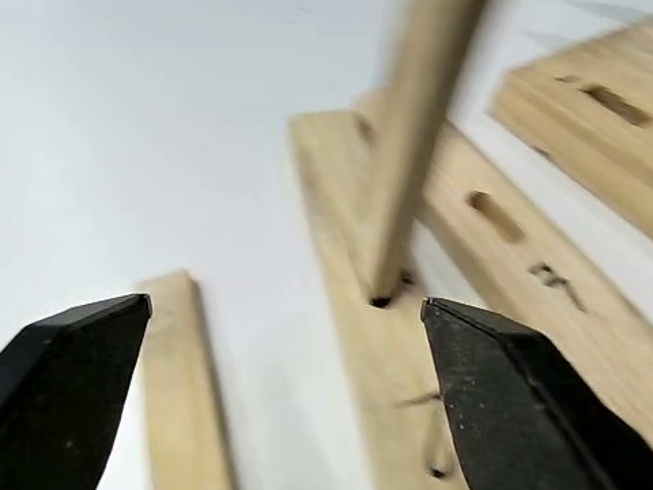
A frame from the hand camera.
the flat crossbar at <195, 434> distance to camera: 0.135 metres.
lens-to-spot at <402, 317> distance: 0.156 metres.
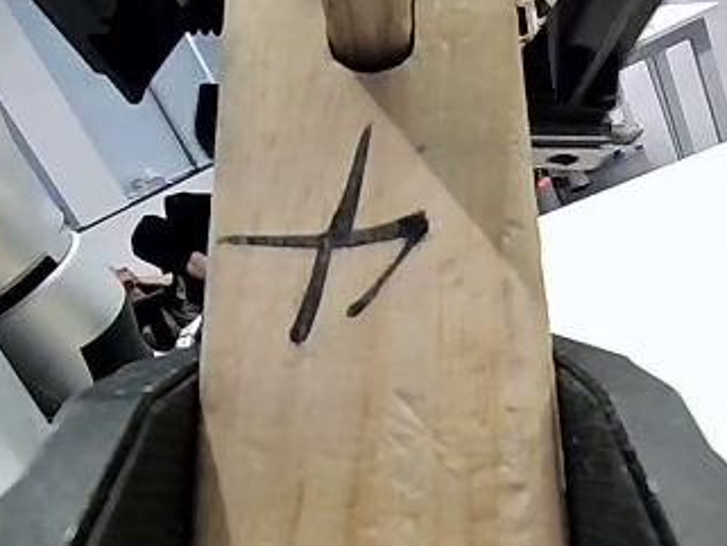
the spot at <442, 80> distance to camera: 0.093 metres.
lens-to-spot at <388, 69> distance: 0.095 metres.
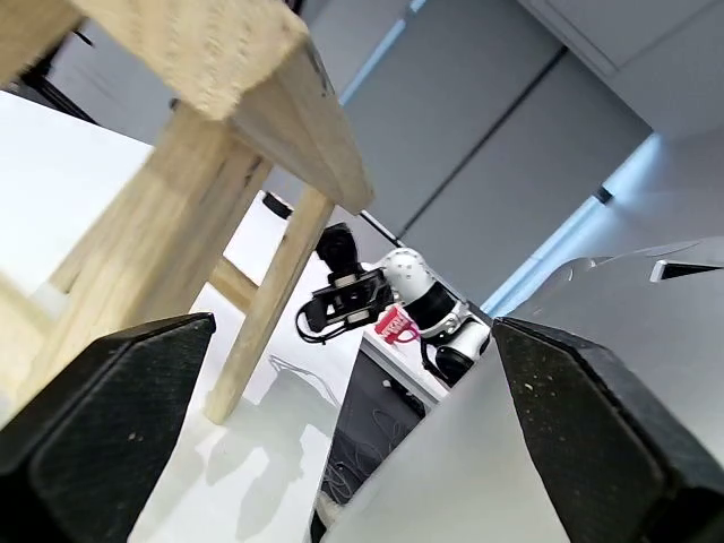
the crossbar at <231, 284> distance to camera: 0.301 metres.
lens-to-spot at <248, 438> distance: 0.305 metres.
